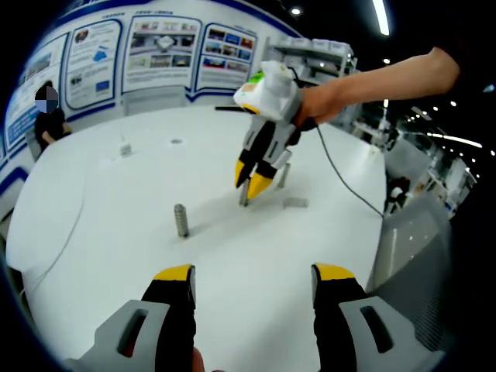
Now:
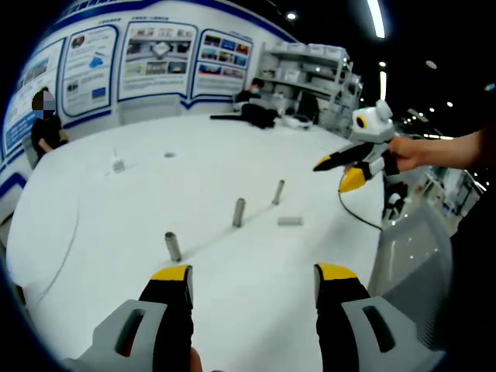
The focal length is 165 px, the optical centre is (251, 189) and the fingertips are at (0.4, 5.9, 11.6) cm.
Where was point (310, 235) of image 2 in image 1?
[315, 217]
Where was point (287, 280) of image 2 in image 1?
[290, 265]
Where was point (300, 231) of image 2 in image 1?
[305, 213]
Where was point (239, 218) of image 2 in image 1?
[246, 198]
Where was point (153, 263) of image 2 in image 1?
[159, 242]
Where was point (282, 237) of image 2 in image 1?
[287, 219]
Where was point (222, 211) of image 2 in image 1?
[229, 193]
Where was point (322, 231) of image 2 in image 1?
[326, 212]
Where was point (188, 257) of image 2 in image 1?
[196, 233]
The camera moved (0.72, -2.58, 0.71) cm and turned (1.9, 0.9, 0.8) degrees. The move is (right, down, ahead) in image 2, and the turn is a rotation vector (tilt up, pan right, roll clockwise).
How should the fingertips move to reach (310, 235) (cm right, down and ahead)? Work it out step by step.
In image 1: (315, 217)
Lens distortion: too large to triangulate
Depth ~ 29.6 cm
Right of the camera ~ 11.5 cm
Down from the camera ~ 9.0 cm
Offset = (right, down, depth) - fingertips = (11.5, 9.0, 29.6) - (0.4, 5.9, 11.6) = (11.1, 3.1, 18.0) cm
Between the fingers? no
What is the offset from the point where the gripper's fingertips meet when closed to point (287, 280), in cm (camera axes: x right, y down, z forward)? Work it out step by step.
In image 1: (290, 265)
Lens distortion: too large to triangulate
Depth ~ 21.4 cm
Right of the camera ~ 5.4 cm
Down from the camera ~ 13.4 cm
Offset = (right, down, depth) - fingertips = (5.4, 13.4, 21.4) - (0.4, 5.9, 11.6) = (5.0, 7.5, 9.8) cm
Between the fingers? no
